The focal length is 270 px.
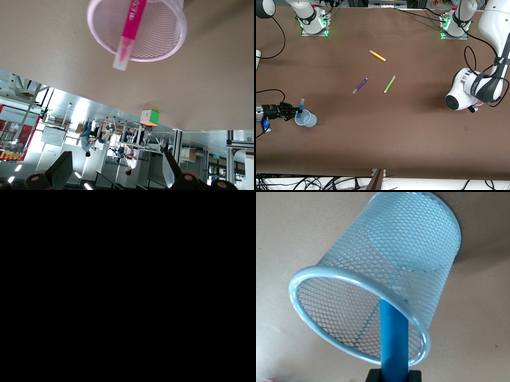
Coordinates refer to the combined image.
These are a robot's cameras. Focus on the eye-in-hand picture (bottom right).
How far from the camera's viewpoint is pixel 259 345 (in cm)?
69.5

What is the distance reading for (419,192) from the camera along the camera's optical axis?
18.0 cm

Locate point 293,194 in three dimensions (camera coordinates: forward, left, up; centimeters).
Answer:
(24.4, 7.7, 8.1)

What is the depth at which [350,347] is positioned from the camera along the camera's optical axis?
196mm

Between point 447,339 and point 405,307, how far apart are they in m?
0.201

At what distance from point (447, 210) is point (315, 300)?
109 millimetres

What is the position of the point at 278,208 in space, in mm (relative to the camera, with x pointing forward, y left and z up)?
(267, 98, 75)

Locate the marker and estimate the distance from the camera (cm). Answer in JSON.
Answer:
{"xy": [394, 350], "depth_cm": 14.0}

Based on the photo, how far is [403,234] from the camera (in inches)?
6.09

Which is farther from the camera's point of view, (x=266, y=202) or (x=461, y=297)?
(x=266, y=202)

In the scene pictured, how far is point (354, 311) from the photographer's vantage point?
0.208 meters

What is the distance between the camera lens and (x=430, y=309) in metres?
0.145

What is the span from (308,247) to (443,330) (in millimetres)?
174

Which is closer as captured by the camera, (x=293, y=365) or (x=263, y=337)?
(x=263, y=337)

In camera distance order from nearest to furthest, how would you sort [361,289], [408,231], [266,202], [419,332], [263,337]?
[419,332]
[408,231]
[361,289]
[266,202]
[263,337]

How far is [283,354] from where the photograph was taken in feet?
2.168

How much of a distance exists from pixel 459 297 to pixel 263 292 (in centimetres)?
31.3

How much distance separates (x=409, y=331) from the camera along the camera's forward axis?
157 mm
